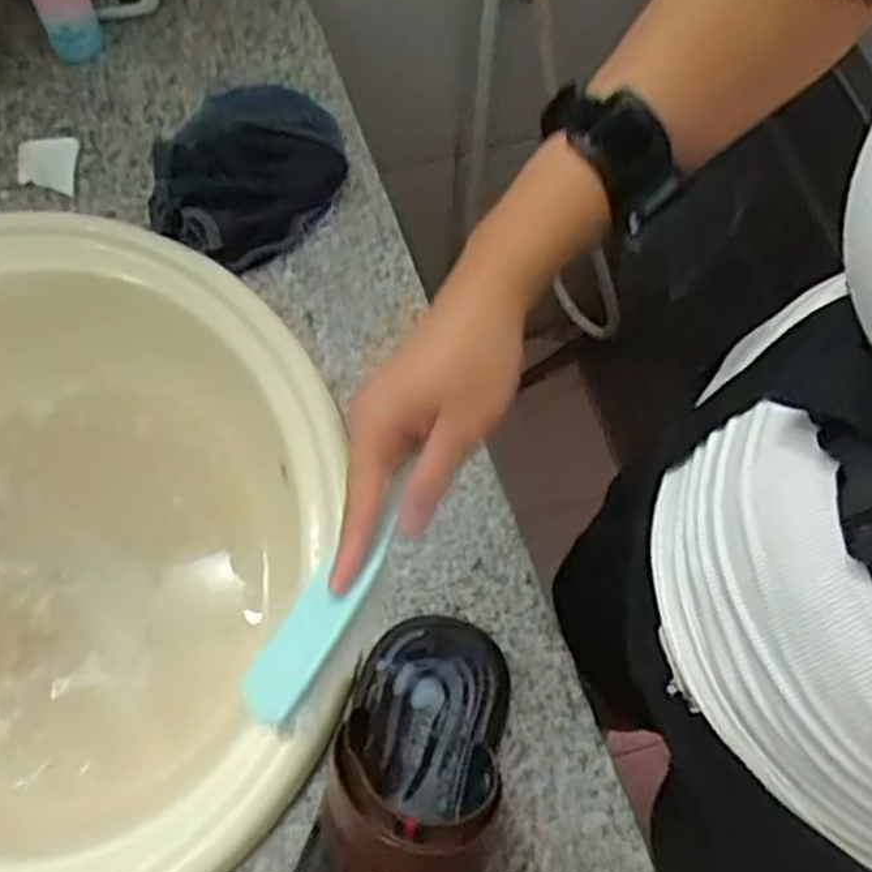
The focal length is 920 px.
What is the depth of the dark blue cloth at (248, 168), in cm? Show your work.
Opposite edges: (151, 169), (350, 169)
Actual size ≈ 15.1 cm
Apparent size = 350 − 151 = 199 px
Depth = focal length × actual size ÷ apparent size = 920 × 15.1 ÷ 199 = 69.8 cm
